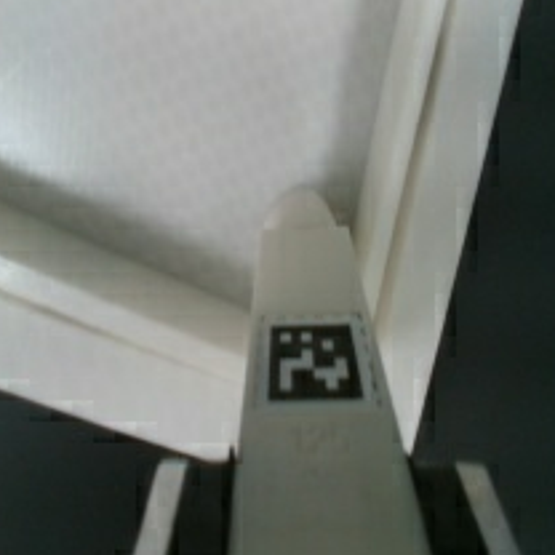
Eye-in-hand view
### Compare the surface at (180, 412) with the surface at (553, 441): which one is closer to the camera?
It looks like the surface at (180, 412) is nearer.

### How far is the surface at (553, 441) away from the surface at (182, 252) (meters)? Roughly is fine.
Roughly 0.18 m in a straight line.

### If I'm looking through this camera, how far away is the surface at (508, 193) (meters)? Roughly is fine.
It's 0.18 m away.

